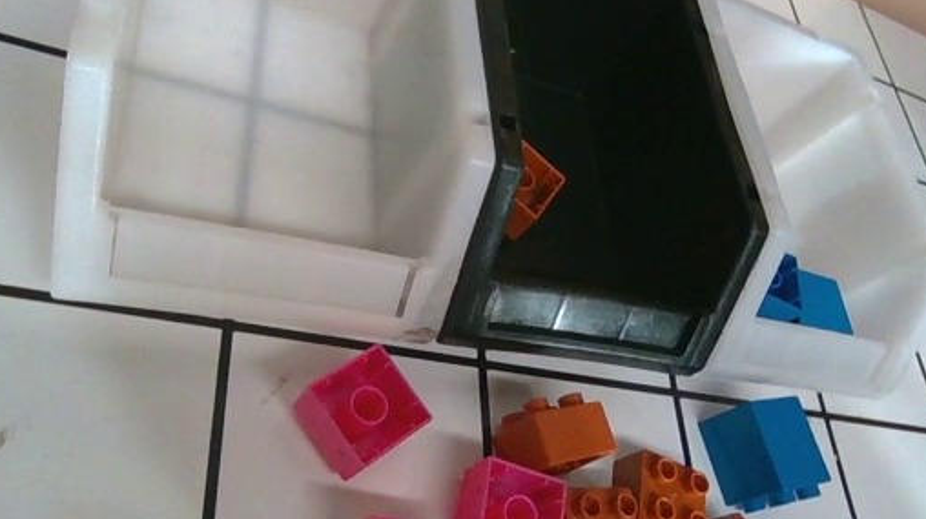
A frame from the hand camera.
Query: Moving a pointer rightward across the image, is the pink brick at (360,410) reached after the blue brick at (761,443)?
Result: no
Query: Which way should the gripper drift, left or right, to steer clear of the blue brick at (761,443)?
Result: left
